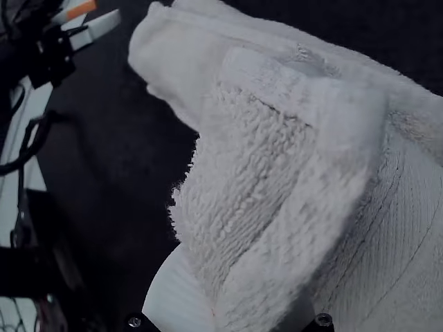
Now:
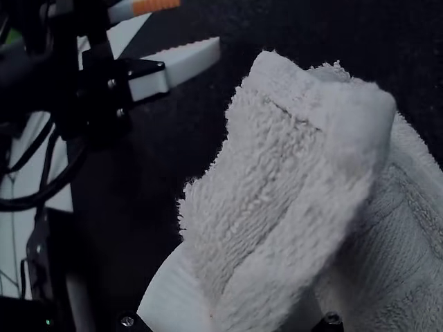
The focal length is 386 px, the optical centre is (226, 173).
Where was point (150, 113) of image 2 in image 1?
[89, 87]
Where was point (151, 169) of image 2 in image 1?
[94, 118]
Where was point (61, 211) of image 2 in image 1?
[37, 191]
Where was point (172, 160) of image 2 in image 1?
[106, 103]
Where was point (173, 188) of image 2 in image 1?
[109, 118]
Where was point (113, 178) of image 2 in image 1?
[71, 142]
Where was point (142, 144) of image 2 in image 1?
[87, 108]
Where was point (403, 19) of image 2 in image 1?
out of view
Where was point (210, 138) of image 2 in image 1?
[126, 76]
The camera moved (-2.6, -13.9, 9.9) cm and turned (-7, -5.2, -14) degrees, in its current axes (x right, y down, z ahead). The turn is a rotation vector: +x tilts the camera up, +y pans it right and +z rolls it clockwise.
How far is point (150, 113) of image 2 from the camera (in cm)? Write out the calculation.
In image 1: (89, 87)
Lens distortion: too large to triangulate
Depth ≈ 32.9 cm
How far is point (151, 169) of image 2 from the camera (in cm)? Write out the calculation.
In image 1: (94, 118)
Lens distortion: too large to triangulate
Depth ≈ 30.8 cm
